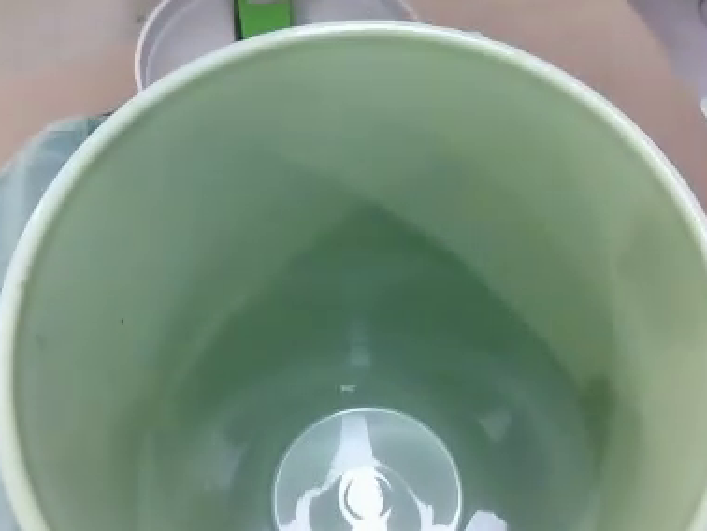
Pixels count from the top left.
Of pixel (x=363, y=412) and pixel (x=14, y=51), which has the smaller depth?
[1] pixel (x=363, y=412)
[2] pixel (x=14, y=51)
1
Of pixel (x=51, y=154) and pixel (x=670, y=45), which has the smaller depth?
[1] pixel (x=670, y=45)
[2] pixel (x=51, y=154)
2
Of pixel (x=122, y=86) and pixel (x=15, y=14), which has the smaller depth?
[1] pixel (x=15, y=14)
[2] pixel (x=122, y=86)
2
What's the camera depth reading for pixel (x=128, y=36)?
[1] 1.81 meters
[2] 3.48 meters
1
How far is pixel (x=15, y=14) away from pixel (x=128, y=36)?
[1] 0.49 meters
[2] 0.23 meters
1
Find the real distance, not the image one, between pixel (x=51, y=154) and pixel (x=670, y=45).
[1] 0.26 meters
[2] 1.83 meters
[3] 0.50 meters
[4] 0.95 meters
2
